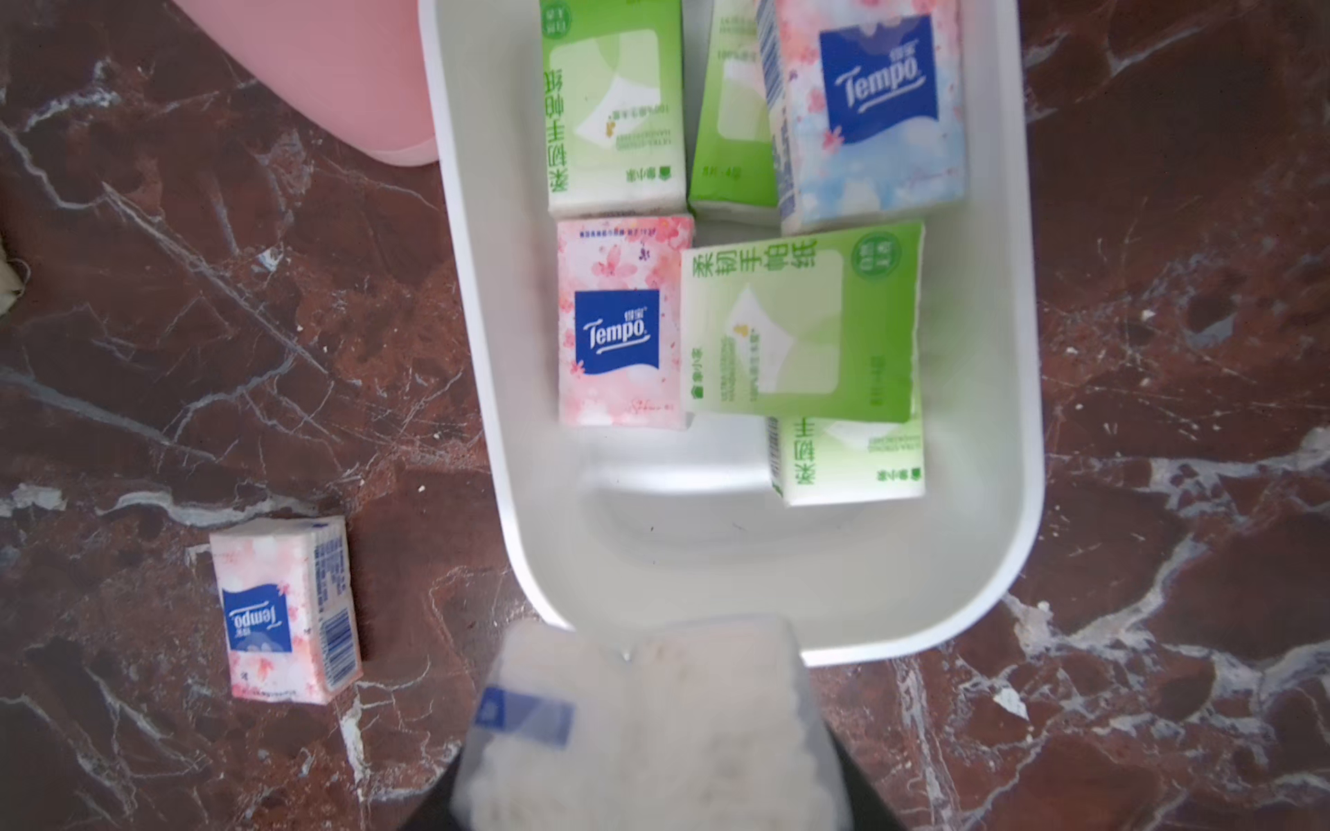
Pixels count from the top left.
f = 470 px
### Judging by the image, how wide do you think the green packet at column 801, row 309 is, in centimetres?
Measured across, the green packet at column 801, row 309 comes to 7.1cm.

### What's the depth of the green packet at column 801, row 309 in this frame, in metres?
The green packet at column 801, row 309 sits 0.143m from the camera.

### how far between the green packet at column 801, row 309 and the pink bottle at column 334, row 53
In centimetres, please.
The green packet at column 801, row 309 and the pink bottle at column 334, row 53 are 15.6cm apart.

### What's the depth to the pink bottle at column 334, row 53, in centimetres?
Looking through the camera, the pink bottle at column 334, row 53 is about 13.8cm away.

